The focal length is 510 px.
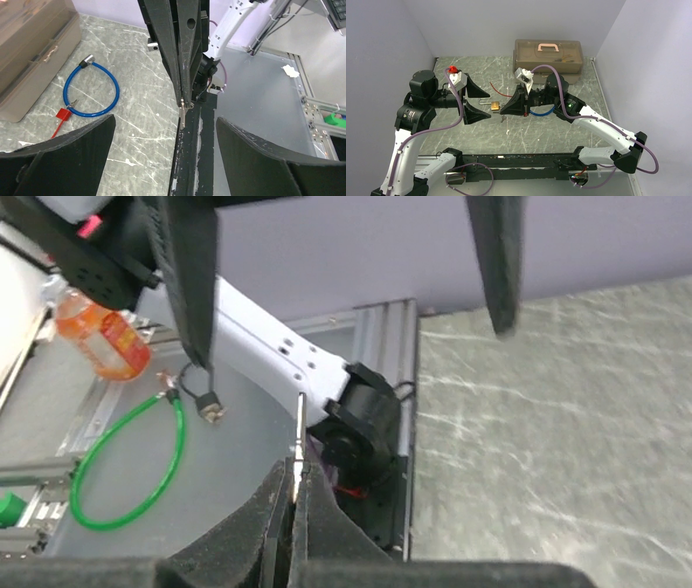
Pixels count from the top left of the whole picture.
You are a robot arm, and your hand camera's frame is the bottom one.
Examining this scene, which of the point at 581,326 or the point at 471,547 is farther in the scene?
the point at 581,326

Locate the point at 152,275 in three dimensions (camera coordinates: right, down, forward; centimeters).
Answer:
(-16.1, -9.7, 41.4)

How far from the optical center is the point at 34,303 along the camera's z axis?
289.8cm

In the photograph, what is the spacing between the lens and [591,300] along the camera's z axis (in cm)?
67.4

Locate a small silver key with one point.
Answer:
[300,427]

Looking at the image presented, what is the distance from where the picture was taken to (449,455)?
58.6 centimetres

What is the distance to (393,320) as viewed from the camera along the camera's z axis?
760 mm

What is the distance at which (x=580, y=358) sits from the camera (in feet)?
2.036

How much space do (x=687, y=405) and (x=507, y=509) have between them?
8.53 inches

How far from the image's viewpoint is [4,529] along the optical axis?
697 mm

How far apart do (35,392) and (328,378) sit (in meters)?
2.533

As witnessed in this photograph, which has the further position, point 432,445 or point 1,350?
point 1,350

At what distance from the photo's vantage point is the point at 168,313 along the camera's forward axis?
0.433 meters

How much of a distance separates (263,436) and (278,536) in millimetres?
604

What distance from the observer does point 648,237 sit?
25.51 inches

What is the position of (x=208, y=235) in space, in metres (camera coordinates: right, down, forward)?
(-0.047, -0.054, 0.173)

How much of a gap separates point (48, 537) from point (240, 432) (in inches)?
12.30

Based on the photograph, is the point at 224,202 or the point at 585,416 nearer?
the point at 224,202
